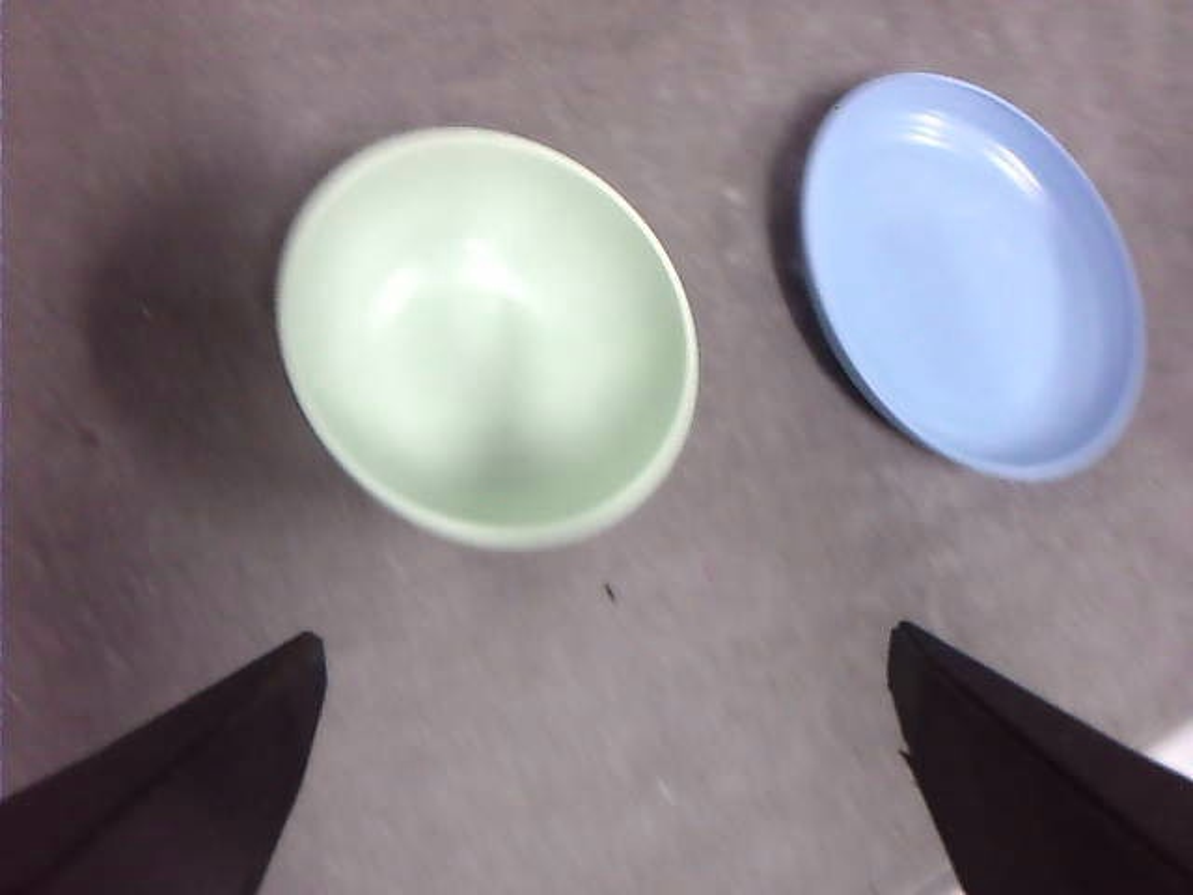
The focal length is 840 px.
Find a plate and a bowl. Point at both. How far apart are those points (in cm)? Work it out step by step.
Plate: at (973, 271), depth ≈ 43.0 cm
Bowl: at (489, 336), depth ≈ 31.8 cm
Offset in the image plane ≈ 23.4 cm
Depth offset = 43.0 − 31.8 = 11.2 cm
Distance = √(offset in the image plane² + depth offset²) = √(23.4² + 11.2²) = 25.9 cm
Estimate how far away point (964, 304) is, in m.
0.42
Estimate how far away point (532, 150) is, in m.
0.29
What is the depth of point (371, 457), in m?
0.26
